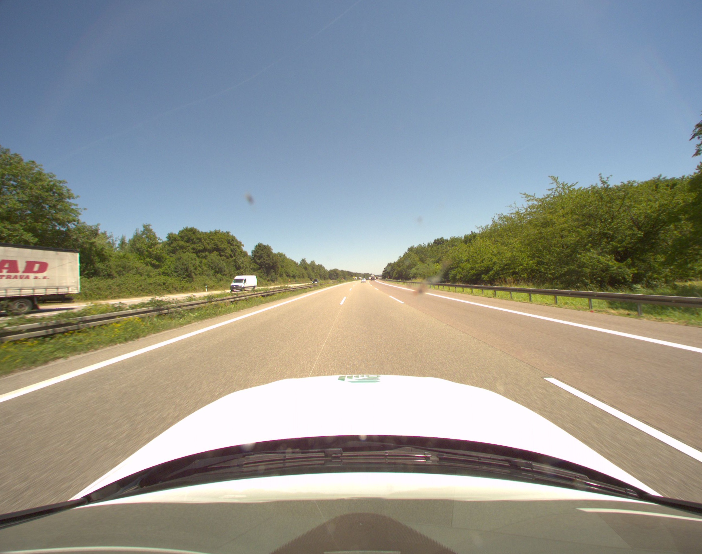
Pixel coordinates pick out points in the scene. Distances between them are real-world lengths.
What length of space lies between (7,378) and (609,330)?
1332cm

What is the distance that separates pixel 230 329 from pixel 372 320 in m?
4.74

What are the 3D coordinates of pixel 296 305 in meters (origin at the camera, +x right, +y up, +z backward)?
(-3.61, -1.80, -16.03)

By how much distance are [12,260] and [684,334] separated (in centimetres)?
2816

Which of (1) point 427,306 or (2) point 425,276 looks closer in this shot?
(1) point 427,306

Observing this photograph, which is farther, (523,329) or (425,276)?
(425,276)

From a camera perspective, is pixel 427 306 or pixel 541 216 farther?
pixel 541 216

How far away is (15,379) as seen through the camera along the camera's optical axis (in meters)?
4.34

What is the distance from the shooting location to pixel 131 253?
4311 cm

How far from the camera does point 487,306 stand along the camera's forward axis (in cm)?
1353

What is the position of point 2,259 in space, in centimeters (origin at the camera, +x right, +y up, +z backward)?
(-1897, 87, -1408)

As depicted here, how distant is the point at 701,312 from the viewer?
364 inches

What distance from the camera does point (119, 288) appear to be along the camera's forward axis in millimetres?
32322

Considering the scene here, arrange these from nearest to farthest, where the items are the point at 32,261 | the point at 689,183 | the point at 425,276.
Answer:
the point at 689,183 < the point at 32,261 < the point at 425,276

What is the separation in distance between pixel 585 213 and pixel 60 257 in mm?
35959

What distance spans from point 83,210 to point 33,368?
36.3 meters

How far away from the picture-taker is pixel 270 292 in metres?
22.3

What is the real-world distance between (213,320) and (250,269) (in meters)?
73.6

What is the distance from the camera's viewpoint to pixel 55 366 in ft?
16.4

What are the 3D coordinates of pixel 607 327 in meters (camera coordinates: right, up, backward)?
(7.07, -1.45, -7.38)

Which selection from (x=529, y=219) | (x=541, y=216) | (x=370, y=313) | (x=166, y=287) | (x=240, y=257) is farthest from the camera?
(x=240, y=257)

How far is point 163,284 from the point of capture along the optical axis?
39.4m

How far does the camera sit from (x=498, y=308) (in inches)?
491
